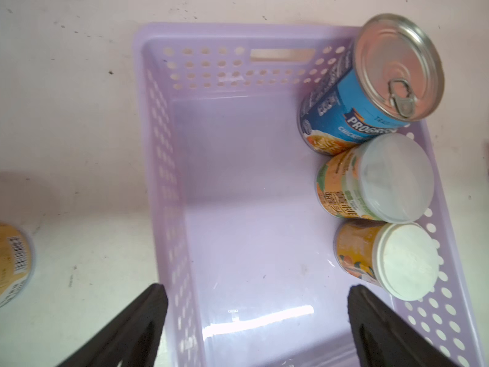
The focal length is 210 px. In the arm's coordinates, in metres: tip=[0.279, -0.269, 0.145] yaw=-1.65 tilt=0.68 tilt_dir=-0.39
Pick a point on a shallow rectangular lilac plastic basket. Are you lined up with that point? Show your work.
Shallow rectangular lilac plastic basket: at (256, 282)
Going straight down, the gripper lands at: (226, 252)
Offset right in the image ~ 0.033 m
Offset up in the image ~ -0.031 m
Image right, in the arm's axes = (cos(yaw), sin(yaw)) = (cos(-1.65), sin(-1.65)) = (-0.079, -0.997)
Image up, in the arm's axes = (-sin(yaw), cos(yaw)) = (0.997, -0.079)
Move = offset right * image right + offset up * image up = 0.033 * (-0.079, -0.997) + (-0.031) * (0.997, -0.079) = (-0.034, -0.030) m
Goal = tip + move = (0.279, -0.269) + (-0.034, -0.030) = (0.245, -0.299) m
Distance to move = sqrt((-0.034)**2 + (-0.030)**2) = 0.045 m
Lined up (within 0.02 m)? 0.045 >= 0.02, so no
